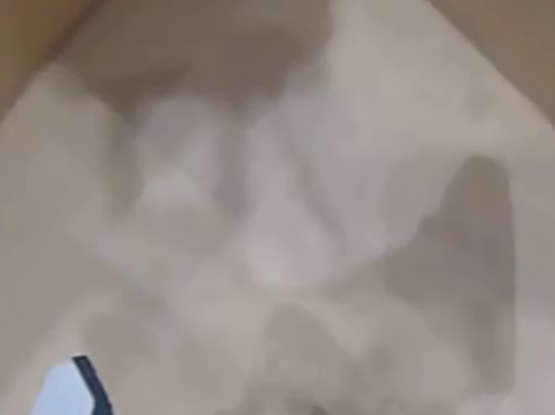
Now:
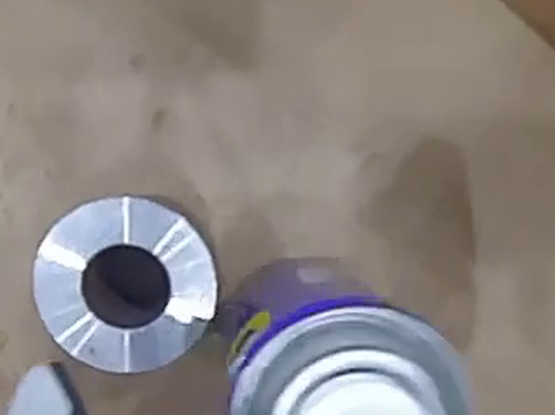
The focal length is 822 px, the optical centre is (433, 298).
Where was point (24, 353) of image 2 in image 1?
out of view
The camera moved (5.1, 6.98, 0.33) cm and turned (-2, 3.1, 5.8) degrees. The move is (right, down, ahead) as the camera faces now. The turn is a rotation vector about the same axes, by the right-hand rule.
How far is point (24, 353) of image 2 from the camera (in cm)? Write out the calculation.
Same point in image 1: out of view, so can't triangulate
Depth: about 21.7 cm
